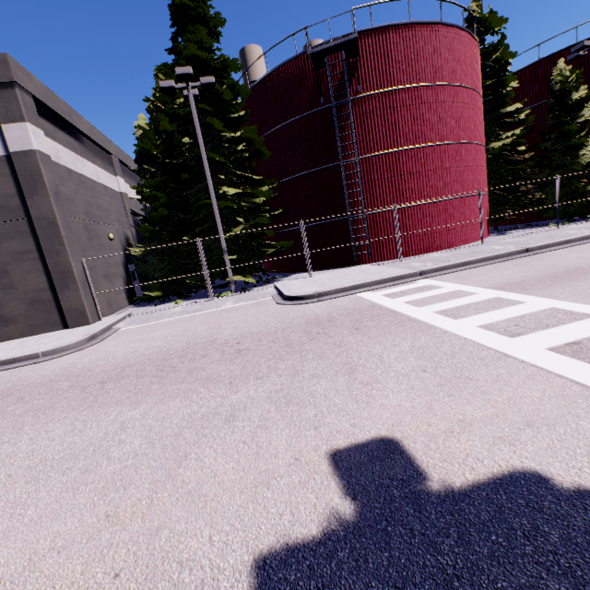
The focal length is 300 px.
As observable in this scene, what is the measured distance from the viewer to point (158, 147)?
17438 mm

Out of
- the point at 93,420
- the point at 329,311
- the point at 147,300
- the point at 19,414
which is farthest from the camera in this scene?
the point at 147,300

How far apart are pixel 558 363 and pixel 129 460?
235 inches

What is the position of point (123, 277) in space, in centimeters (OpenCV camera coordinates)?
(-1063, -112, 1834)

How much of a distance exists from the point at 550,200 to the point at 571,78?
7605mm

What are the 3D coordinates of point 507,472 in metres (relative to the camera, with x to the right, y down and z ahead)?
(1.91, 1.59, 2.65)

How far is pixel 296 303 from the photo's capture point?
35.6ft

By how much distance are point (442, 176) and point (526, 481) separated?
1831 centimetres

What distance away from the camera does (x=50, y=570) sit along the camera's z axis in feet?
8.27

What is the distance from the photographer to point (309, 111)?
1706cm

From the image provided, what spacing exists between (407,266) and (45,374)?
14.4 meters

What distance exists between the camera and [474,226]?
18.9 m

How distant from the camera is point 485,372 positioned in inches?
168

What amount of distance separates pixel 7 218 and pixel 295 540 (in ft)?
53.8

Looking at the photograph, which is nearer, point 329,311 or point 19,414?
point 19,414

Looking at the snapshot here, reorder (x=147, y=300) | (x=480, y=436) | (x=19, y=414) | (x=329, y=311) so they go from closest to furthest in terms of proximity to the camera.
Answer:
1. (x=480, y=436)
2. (x=19, y=414)
3. (x=329, y=311)
4. (x=147, y=300)

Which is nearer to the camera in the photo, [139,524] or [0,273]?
[139,524]

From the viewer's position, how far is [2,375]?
871 centimetres

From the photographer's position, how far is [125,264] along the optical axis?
19.1 meters

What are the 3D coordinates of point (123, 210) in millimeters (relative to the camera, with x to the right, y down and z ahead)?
(-12019, -5929, 20734)

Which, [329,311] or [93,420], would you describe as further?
[329,311]

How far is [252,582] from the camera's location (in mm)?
2150

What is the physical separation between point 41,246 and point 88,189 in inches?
197
